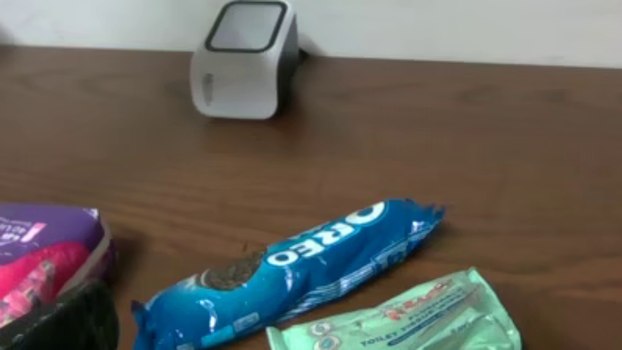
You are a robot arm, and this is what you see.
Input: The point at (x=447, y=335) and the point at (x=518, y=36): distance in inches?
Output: 16.4
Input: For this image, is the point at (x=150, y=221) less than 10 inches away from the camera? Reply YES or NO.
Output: NO
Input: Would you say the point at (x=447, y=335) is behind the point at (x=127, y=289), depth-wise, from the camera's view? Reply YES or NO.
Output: NO
